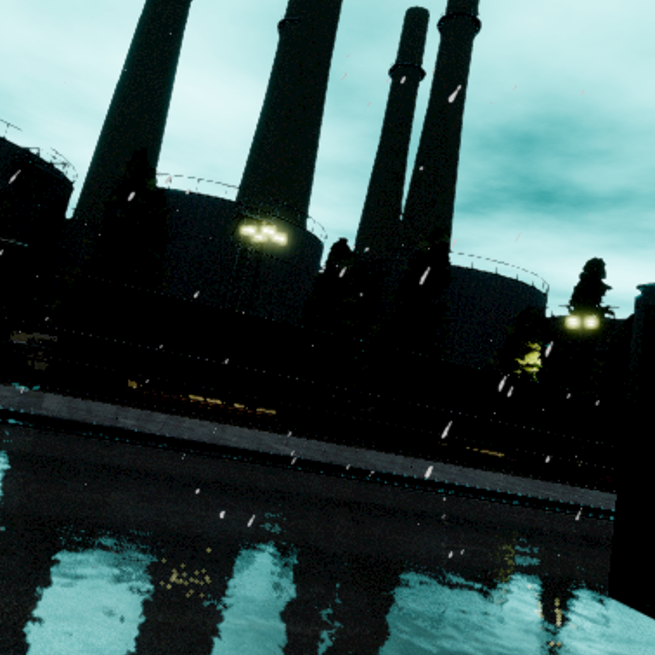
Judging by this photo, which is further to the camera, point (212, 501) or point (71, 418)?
point (71, 418)

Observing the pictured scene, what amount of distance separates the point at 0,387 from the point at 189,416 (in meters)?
6.74

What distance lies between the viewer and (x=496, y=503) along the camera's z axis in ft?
57.5

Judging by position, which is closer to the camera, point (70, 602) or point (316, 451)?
point (70, 602)

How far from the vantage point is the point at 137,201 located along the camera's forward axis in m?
33.3

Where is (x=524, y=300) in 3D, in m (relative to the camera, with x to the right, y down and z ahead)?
(16.12, -2.39, 47.29)

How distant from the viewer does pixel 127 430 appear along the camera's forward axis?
46.1 feet

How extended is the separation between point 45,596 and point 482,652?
444cm

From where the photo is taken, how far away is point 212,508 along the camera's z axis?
9503 millimetres

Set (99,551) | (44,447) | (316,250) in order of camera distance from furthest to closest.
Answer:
(316,250) > (44,447) > (99,551)

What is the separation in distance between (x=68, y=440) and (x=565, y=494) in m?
17.7

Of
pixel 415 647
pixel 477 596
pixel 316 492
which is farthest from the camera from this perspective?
pixel 316 492

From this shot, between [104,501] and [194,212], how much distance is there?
32.1m

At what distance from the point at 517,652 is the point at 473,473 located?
16070 mm

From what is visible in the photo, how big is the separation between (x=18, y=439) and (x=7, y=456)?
5.80 ft

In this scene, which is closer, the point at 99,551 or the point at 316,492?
the point at 99,551

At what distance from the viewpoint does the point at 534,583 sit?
375 inches

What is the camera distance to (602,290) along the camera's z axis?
5306 centimetres

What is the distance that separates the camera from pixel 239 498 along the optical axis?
421 inches

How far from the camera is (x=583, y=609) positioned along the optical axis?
343 inches

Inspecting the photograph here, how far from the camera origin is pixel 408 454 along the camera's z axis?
2486 centimetres

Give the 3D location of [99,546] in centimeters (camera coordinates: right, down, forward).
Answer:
(-272, 258, 664)

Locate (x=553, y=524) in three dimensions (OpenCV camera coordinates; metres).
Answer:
(6.01, 5.23, 15.98)
